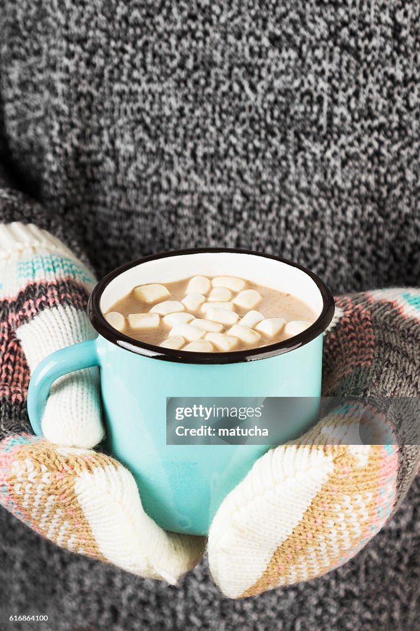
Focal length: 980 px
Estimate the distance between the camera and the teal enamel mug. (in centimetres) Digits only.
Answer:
34.2
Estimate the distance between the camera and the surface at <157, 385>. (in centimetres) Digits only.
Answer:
34.8
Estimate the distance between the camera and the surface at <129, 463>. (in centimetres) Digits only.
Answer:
37.5
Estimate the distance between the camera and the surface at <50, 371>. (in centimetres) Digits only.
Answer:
37.5
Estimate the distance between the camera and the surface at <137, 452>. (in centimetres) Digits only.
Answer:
36.8
